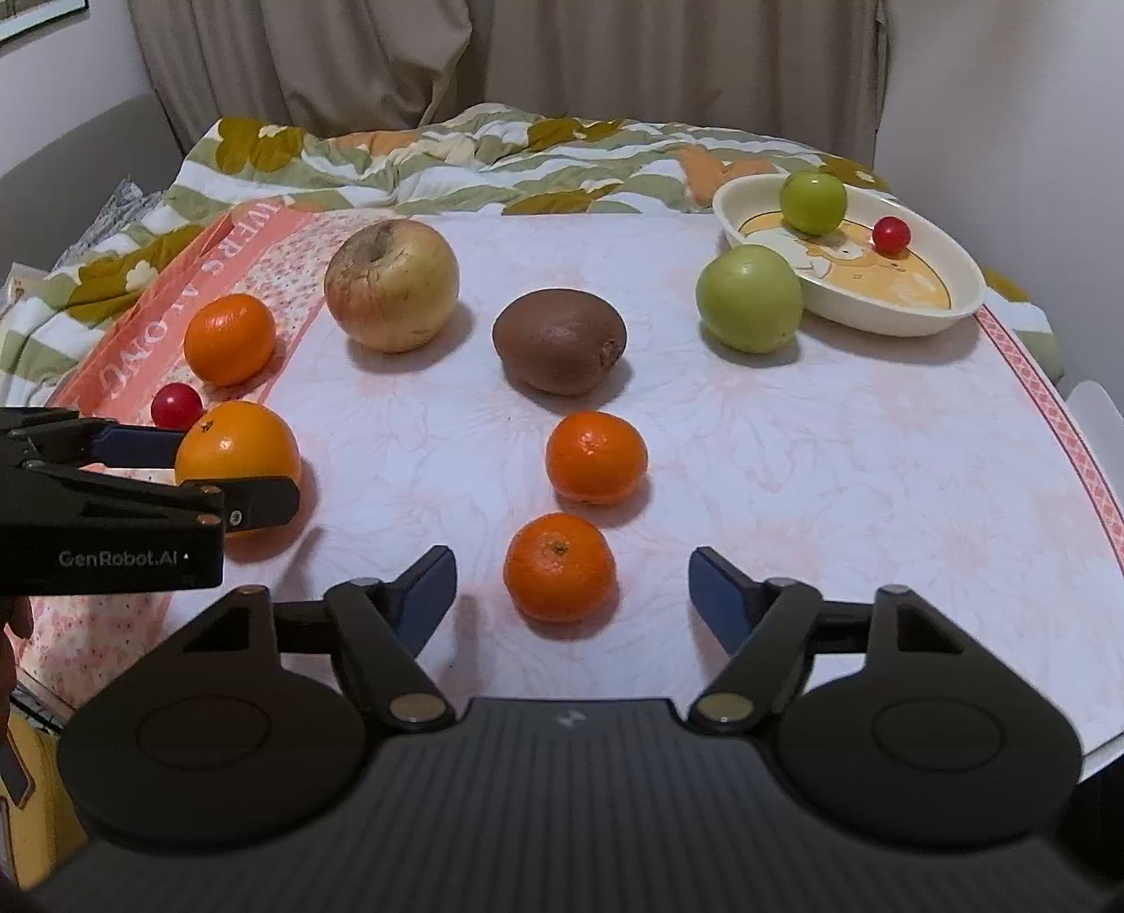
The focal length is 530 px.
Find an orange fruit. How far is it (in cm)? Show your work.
Pixel: (560, 569)
Edge pixels: (534, 520), (583, 617)
Size in pixels = √((583 - 534)² + (617 - 520)²) = 109 px
True size ≈ 3.4 cm
Depth = focal length · true size / size in pixels = 530 · 3.4 / 109 = 16.5 cm
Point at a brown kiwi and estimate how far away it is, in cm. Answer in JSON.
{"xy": [556, 340], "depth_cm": 22.1}
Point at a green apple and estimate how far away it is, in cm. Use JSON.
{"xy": [747, 293], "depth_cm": 23.5}
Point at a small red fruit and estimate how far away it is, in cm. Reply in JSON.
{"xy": [177, 407], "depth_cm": 22.6}
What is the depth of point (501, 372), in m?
0.257
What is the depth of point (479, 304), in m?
0.299
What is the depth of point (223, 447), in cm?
17.1
